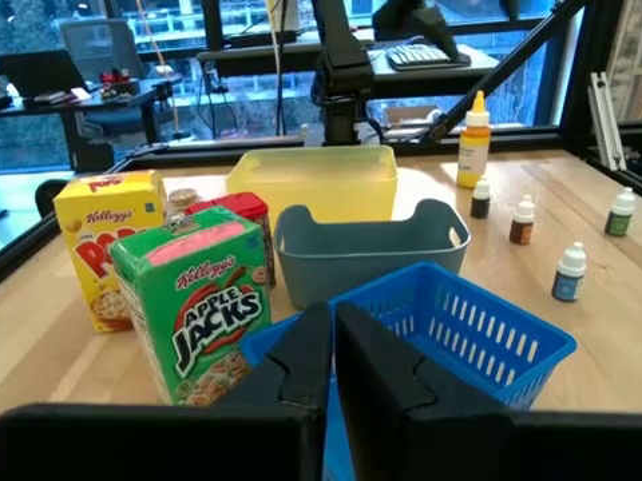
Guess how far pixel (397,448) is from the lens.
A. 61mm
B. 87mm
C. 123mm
A
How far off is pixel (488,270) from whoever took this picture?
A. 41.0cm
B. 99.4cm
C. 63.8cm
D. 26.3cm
A
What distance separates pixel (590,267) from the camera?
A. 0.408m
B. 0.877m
A
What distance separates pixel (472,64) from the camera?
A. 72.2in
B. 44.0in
B
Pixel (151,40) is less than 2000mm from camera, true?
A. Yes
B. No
B
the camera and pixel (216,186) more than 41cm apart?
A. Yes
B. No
A
